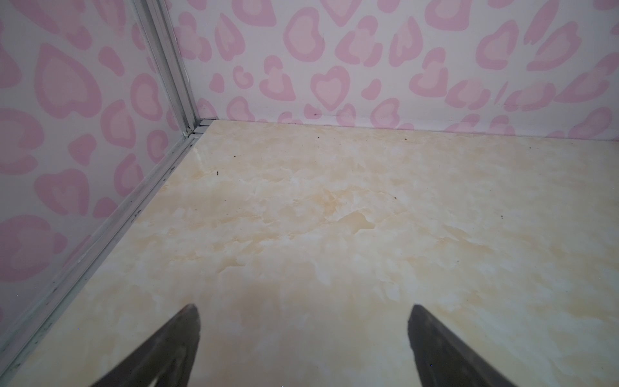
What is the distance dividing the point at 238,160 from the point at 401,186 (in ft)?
0.805

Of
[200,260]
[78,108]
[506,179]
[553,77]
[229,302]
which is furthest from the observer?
[553,77]

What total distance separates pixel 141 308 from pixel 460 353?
0.233 metres

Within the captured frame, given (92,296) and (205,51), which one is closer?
(92,296)

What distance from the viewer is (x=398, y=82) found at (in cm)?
39.4

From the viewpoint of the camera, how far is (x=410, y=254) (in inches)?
9.05

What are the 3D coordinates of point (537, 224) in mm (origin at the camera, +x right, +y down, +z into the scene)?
(281, 34, 257)

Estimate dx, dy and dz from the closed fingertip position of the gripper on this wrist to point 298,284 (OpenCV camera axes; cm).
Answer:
(-0.2, 3.0, 11.3)

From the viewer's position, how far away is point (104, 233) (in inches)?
11.89

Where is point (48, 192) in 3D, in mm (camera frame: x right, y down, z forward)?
(-286, -1, 245)

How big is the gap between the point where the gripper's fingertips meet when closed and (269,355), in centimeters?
10.3

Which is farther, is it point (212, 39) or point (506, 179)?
point (212, 39)

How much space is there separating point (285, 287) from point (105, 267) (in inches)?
7.12

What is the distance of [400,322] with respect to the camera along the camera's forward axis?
0.185 m

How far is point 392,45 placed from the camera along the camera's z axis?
0.360 metres

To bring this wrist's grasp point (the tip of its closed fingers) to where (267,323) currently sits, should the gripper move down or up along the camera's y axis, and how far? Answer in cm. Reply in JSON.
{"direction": "down", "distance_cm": 5.2}

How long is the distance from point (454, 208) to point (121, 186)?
47.7cm

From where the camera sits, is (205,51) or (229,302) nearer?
(229,302)

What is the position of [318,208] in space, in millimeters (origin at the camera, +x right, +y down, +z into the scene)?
(21, 17, 274)

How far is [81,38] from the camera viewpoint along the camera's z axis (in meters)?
0.267

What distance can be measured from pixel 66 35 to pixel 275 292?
362mm

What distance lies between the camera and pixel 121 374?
0.061 meters

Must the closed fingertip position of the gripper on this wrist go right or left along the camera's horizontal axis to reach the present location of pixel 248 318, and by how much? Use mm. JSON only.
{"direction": "left", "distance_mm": 45}

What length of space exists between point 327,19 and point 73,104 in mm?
366

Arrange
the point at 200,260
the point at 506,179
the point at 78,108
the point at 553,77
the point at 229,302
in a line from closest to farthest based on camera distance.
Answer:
the point at 229,302
the point at 200,260
the point at 78,108
the point at 506,179
the point at 553,77

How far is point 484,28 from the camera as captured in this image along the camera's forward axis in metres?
0.336

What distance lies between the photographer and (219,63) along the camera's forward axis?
402mm
